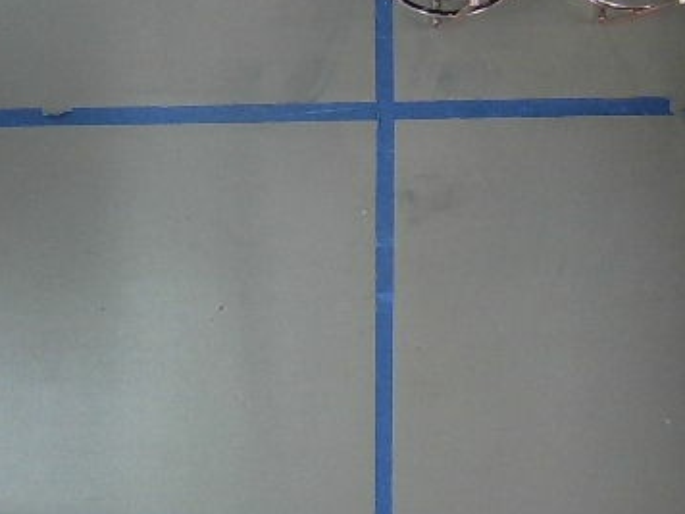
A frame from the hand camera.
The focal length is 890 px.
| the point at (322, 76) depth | 48.3 cm |
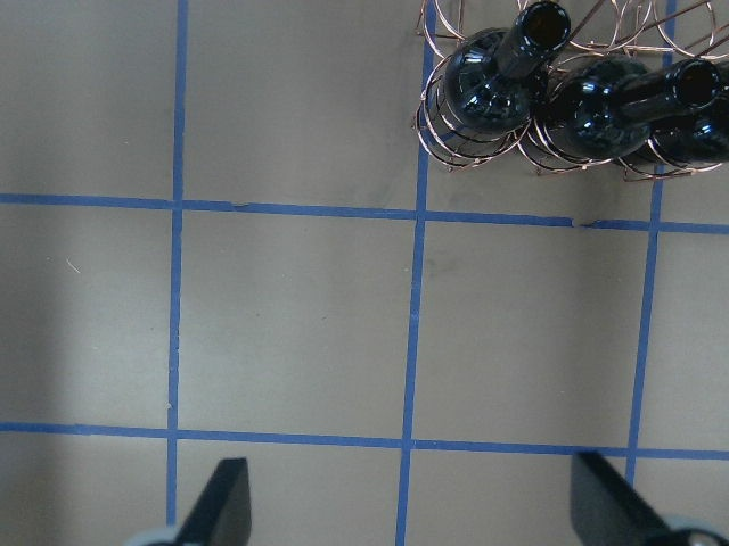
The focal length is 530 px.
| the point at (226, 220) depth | 52.8 cm |
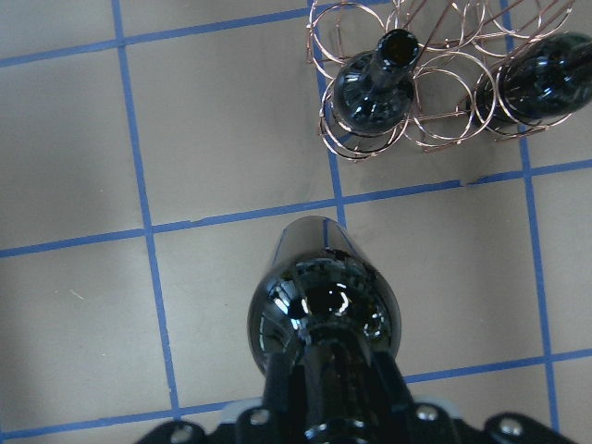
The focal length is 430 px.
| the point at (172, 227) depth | 54.2 cm |
